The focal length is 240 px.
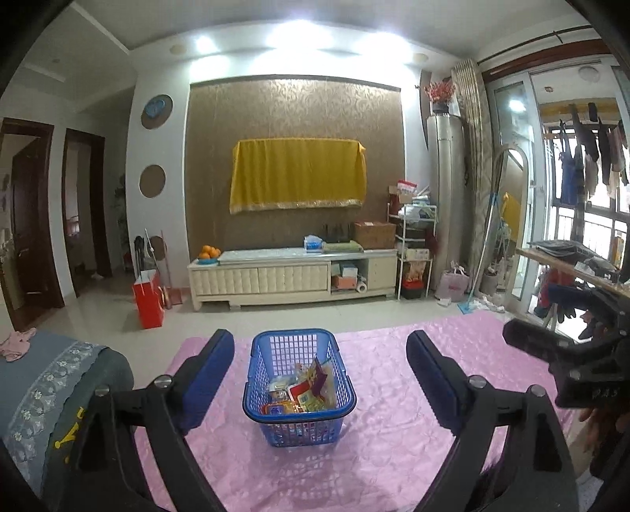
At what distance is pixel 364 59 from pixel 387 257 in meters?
2.019

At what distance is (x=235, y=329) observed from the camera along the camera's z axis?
1535 millimetres

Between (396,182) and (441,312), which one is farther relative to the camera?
(396,182)

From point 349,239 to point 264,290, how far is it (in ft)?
2.777

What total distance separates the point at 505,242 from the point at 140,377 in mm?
3530

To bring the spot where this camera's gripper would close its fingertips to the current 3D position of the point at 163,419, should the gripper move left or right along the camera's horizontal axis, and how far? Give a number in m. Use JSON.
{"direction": "left", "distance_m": 0.048}

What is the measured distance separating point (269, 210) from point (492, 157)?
6.907 feet

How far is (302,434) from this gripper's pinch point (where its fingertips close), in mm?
319

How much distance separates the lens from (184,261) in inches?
77.73

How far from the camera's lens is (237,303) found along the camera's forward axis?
1809 millimetres

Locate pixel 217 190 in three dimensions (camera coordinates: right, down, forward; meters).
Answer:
(-0.878, -0.635, 1.894)

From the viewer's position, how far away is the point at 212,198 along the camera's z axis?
6.253ft

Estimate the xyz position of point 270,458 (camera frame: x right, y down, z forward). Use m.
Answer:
(-0.085, 0.347, 0.320)

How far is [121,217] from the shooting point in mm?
2452

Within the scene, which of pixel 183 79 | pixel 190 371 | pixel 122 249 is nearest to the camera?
pixel 190 371

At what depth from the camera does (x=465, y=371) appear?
51.7 centimetres

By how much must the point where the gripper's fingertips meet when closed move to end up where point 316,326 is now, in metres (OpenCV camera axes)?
(-0.011, 0.389, 1.481)

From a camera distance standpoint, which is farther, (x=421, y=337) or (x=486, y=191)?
(x=486, y=191)

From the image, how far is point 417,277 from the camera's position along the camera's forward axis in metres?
1.962

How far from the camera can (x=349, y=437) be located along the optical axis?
1.219 feet

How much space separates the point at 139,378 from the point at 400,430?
1.313m

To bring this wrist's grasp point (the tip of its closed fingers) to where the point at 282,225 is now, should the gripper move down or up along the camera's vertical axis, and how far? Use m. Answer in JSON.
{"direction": "up", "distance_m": 0.373}

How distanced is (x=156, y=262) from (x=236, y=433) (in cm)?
202.4

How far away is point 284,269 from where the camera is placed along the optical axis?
1.806 meters

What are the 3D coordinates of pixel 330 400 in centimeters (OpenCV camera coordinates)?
(2.4, 27.0, 42.2)

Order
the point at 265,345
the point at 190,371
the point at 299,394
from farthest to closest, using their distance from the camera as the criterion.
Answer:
the point at 265,345 > the point at 299,394 > the point at 190,371

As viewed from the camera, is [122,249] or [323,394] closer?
[323,394]
